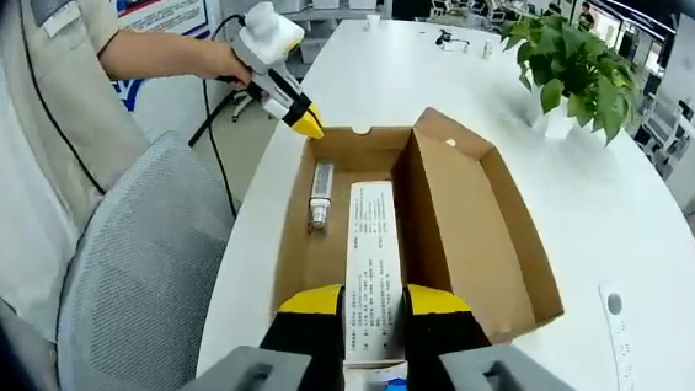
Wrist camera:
Measure the potted plant at (571, 68) to the open cardboard shoe box at (455, 215), straight line. I need it in metres. Reply in plain English.
Straight-line distance, the potted plant at (571, 68) to the open cardboard shoe box at (455, 215): 0.416 m.
Please tell me whether the silver tube at (321, 197) or the open cardboard shoe box at (455, 215) is farther from the camera. Answer in a sentence.
Comparing the open cardboard shoe box at (455, 215) and the silver tube at (321, 197), the more distant object is the silver tube.
Quick check: width of the long white printed carton at (374, 263)? I need it in metres. Answer in a sentence.
The width of the long white printed carton at (374, 263) is 0.026 m.
Of the potted plant at (571, 68) and the long white printed carton at (374, 263), which has the smaller depth? Answer in a sentence.
Looking at the potted plant at (571, 68) and the long white printed carton at (374, 263), what sits nearer the lens is the long white printed carton.
